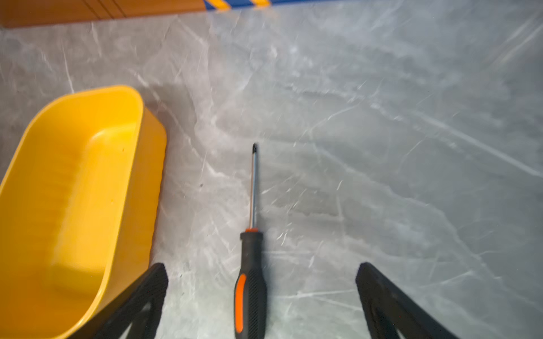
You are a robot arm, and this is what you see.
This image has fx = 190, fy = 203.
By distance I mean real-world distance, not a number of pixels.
The segment joining the spot at pixel column 479, row 113 and the spot at pixel column 377, row 19 has a length of 18.3 cm.
The scene depth at the spot at pixel column 124, row 138 is 28.7 cm.
Taking depth into account, the spot at pixel column 371, row 143 and the spot at pixel column 122, row 260 are 28.4 cm apart.
The depth gap between the spot at pixel column 479, row 113 and the farther spot at pixel column 377, row 19 is 6.9 cm.
A string stretched from the spot at pixel column 392, row 159 to the spot at pixel column 209, row 46 would measure 32.5 cm.
Out of the spot at pixel column 392, row 159 and the spot at pixel column 209, row 46, the one further from the camera is the spot at pixel column 209, row 46.
The distance between the lens and the spot at pixel column 122, row 260 is 17.6 cm.
From where the picture was taken, the spot at pixel column 371, row 143 is about 22.8 cm away.
